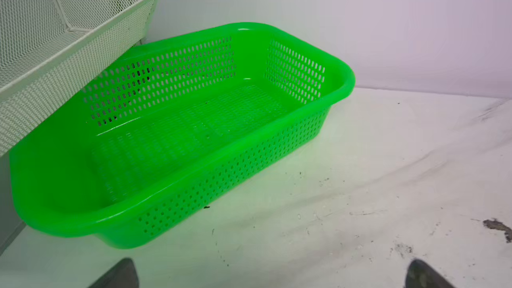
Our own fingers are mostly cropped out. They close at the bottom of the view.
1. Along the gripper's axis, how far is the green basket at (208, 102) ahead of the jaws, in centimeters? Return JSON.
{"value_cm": 36.6}
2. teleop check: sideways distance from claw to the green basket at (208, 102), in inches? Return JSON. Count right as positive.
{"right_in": -4.3}
